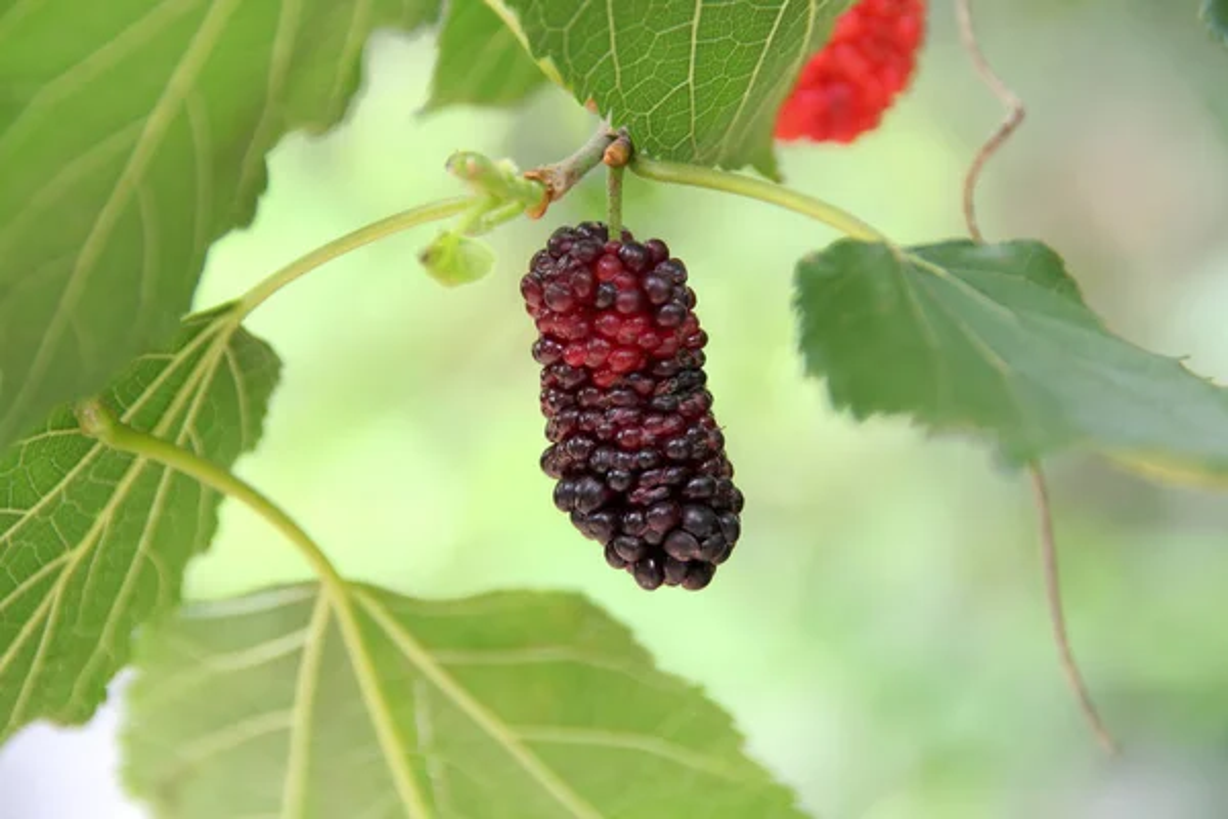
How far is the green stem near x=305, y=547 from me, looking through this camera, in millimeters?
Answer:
175 millimeters
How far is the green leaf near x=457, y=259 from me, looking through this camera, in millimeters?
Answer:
144 millimeters
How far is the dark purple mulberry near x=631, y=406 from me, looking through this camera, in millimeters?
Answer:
148 millimeters
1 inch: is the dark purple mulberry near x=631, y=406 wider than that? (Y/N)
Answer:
N
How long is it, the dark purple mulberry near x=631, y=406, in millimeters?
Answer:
26 millimeters
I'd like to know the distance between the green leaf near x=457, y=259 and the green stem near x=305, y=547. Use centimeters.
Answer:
4.1 centimeters
